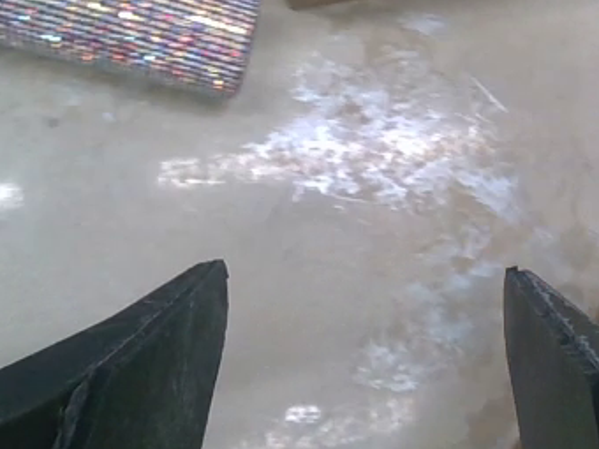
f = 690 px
how far away is the spot at (481, 372) from the spot at (550, 275)
Give it in centimetres. Just the number.
4.8
closer to camera: the spot at (481, 372) or the spot at (118, 382)?
spot at (118, 382)
I need the actual distance from the spot at (85, 377) to the spot at (510, 115), not the on-screen one. Give it in centimetres. Just the number.
21.7
What's the spatial distance between the spot at (330, 432) and the spot at (402, 441)? Give it in centimetres. Just the number.
2.7
What distance is the spot at (402, 441) from the camera at? Give it in centimetres. Just the number.
25.2
What's the z-distance of the spot at (330, 432) from the camera? Give it in centimetres. Just the number.
24.8
Guess how far the spot at (550, 275) is from the lens. Give it in centimetres. Just the number.
26.7
Determine whether the spot at (510, 115) is positioned at a distance of less than 13 cm from the camera. Return a boolean.
False
